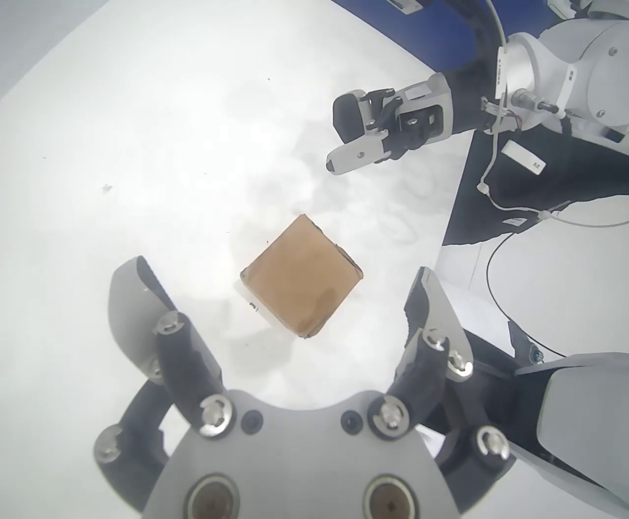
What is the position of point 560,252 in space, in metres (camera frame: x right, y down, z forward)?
(1.709, -0.045, 1.456)

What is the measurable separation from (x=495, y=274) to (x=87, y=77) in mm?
1699

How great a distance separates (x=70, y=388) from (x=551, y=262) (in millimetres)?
2180

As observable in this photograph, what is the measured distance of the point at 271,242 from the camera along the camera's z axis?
0.951ft

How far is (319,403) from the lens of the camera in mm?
271

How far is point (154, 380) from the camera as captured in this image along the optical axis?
0.238 feet

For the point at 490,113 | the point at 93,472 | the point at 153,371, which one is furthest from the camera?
the point at 93,472

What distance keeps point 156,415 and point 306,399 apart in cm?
23.0

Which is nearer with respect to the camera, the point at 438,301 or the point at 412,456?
the point at 412,456

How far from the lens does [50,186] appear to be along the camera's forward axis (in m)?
0.24

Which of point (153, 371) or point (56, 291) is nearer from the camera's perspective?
point (153, 371)

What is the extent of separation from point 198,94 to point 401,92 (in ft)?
0.83

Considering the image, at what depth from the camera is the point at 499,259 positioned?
4.265 ft

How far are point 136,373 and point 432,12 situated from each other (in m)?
0.69

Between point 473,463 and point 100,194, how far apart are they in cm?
36.1

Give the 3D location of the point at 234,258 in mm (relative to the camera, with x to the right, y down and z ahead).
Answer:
(-83, -1, 276)

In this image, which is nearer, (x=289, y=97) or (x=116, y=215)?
(x=116, y=215)

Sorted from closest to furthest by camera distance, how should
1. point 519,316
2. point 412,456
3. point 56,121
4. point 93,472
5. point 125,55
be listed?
1. point 412,456
2. point 93,472
3. point 56,121
4. point 125,55
5. point 519,316

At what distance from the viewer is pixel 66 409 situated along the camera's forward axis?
8.39 inches

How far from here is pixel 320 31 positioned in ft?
1.19

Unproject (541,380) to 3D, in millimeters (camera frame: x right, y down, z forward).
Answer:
(562, 289, 511)

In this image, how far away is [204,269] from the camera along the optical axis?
0.27 metres

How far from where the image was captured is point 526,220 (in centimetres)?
58.1
